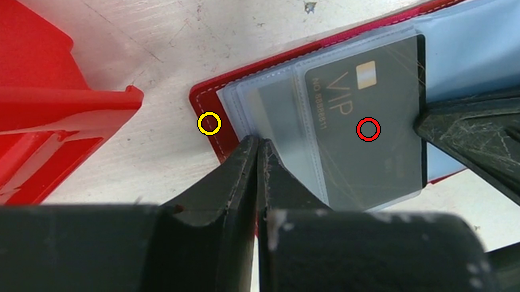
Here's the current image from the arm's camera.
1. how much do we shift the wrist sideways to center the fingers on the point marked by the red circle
51 mm right.
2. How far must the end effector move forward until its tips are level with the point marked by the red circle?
About 12 mm.
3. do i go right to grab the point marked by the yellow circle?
No.
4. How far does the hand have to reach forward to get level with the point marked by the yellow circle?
About 7 mm.
